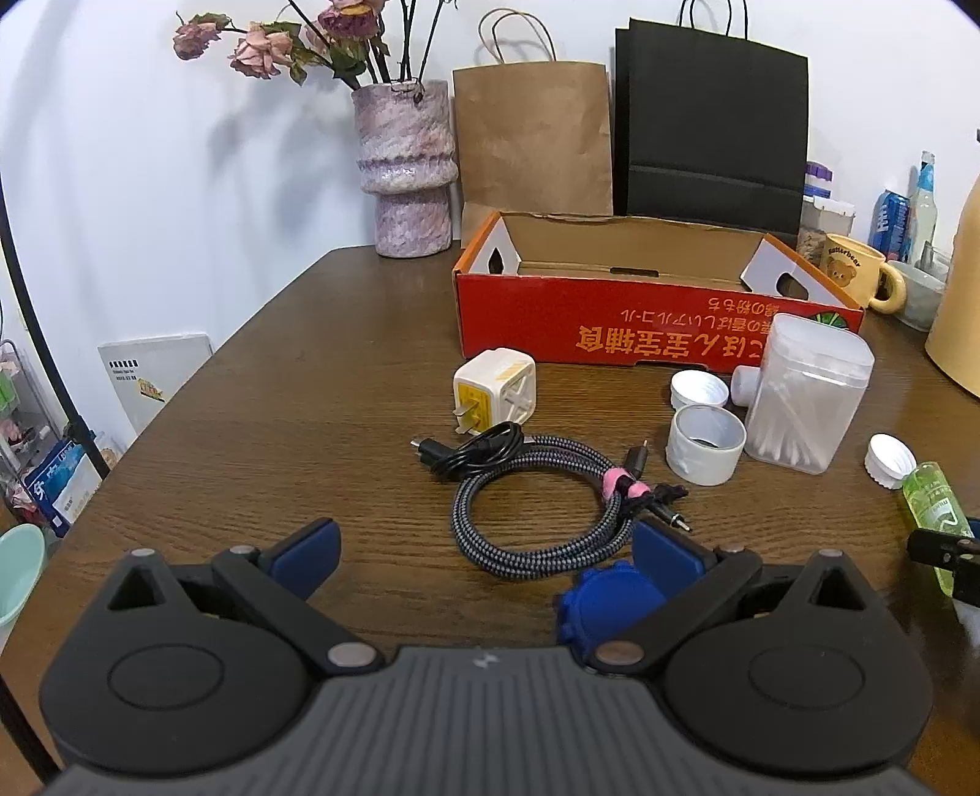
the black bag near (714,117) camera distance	43 centimeters
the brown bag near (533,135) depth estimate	52 centimeters
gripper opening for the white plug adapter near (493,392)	5 centimeters
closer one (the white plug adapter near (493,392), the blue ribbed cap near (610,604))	The blue ribbed cap
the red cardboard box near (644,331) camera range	31 centimeters
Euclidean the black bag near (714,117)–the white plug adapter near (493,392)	48 centimeters
